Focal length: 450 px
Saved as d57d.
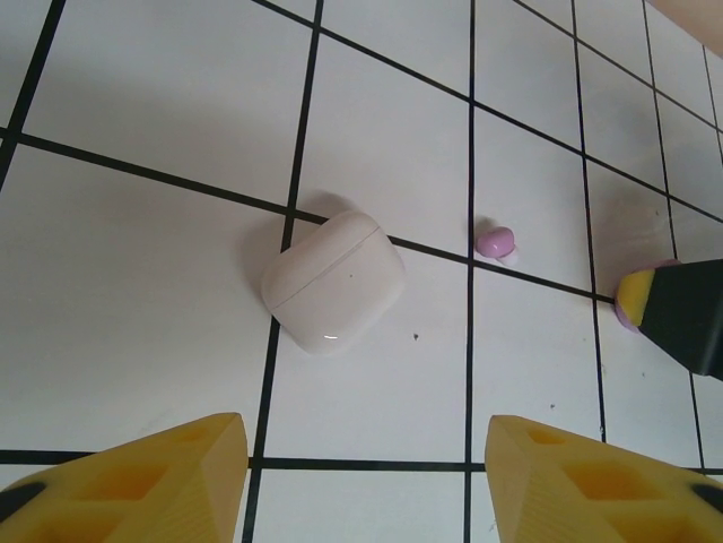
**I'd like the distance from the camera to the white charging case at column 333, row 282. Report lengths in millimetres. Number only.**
172

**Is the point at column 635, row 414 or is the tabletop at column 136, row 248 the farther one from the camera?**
point at column 635, row 414

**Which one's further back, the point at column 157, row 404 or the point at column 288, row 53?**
point at column 288, row 53

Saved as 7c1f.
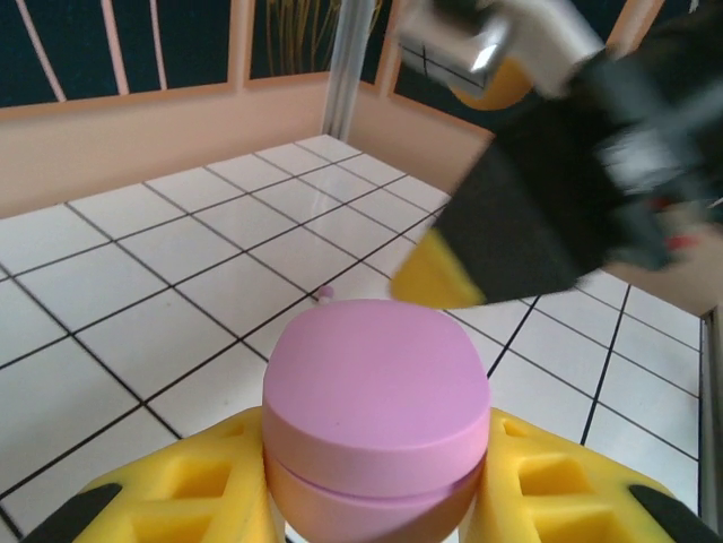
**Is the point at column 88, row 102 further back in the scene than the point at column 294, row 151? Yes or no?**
No.

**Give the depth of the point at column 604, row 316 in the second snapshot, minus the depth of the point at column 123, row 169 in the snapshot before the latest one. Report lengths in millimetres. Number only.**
416

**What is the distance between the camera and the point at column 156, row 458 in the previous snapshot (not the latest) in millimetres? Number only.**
70

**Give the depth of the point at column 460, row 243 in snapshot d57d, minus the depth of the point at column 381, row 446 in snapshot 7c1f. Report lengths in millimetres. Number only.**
174

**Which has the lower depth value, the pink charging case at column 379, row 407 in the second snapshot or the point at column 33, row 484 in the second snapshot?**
pink charging case at column 379, row 407 in the second snapshot

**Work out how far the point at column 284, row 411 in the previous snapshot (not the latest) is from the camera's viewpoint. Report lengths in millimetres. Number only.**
172

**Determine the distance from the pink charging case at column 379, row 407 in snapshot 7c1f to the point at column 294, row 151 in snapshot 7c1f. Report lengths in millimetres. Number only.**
765

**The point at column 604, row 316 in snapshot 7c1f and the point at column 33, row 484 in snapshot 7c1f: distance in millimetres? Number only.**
613

